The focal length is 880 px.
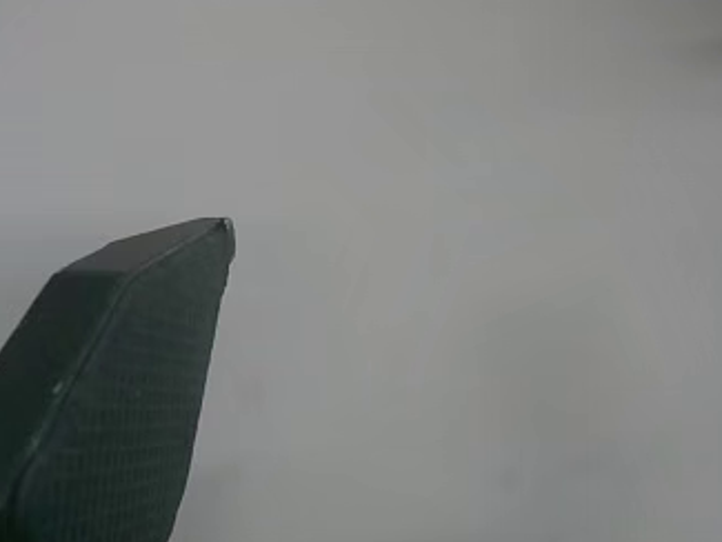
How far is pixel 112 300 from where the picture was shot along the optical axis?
2.90 inches

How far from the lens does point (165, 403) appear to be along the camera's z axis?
8.3 centimetres

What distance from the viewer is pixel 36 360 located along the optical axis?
69 mm

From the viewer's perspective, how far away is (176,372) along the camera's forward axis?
86 mm

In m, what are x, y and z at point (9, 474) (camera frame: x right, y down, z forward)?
(-0.023, 0.013, 0.061)

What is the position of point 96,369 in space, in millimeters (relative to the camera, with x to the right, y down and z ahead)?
(-20, 7, 70)

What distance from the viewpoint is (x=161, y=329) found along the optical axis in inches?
3.21

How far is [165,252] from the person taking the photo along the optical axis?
0.09 m

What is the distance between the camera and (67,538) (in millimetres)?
66

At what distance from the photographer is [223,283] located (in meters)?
0.10

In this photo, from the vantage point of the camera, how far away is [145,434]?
0.259ft

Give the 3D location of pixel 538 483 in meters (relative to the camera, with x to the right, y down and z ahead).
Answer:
(0.022, 0.026, 0.108)
